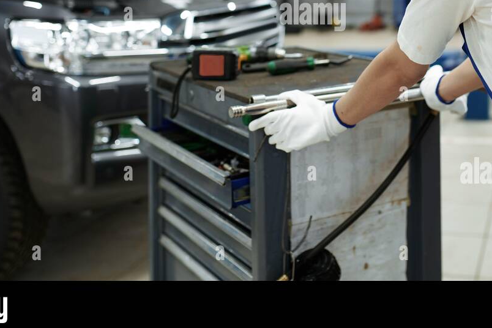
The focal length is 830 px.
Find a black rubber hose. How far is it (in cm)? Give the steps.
Location: (366, 202)
Edges: (299, 271), (434, 114)
Size in pixels = √((434 − 299)² + (271 − 114)²) = 207 px
Real size ≈ 47.4 cm
Depth = focal length × real size ÷ size in pixels = 830 × 47.4 ÷ 207 = 190.1 cm
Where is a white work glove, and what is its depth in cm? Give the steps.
Location: (299, 122)
Edges: (249, 128), (350, 127)
Size in pixels = √((350 − 249)² + (128 − 127)²) = 101 px
Real size ≈ 21.5 cm
Depth = focal length × real size ÷ size in pixels = 830 × 21.5 ÷ 101 = 176.7 cm
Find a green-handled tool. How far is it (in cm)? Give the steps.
Location: (291, 65)
Edges: (241, 70), (351, 58)
Size in pixels = √((351 − 241)² + (70 − 58)²) = 111 px
Real size ≈ 28.7 cm
Depth = focal length × real size ÷ size in pixels = 830 × 28.7 ÷ 111 = 214.6 cm
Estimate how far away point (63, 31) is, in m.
2.599
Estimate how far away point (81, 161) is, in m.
2.546
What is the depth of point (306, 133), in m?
1.760
